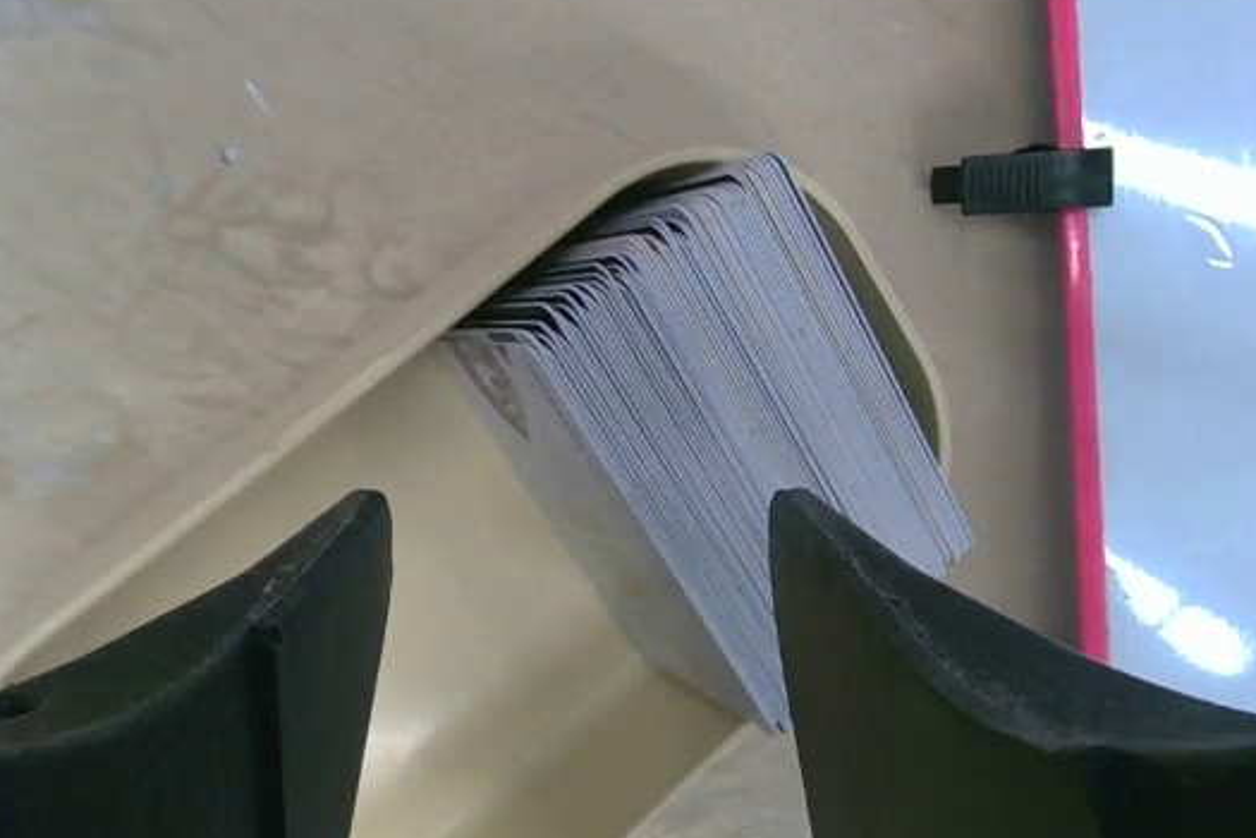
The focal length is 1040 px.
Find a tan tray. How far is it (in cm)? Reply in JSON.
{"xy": [537, 738], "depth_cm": 22.7}
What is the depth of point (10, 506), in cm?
18.9
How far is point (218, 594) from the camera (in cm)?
10.3
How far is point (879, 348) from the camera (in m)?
0.182
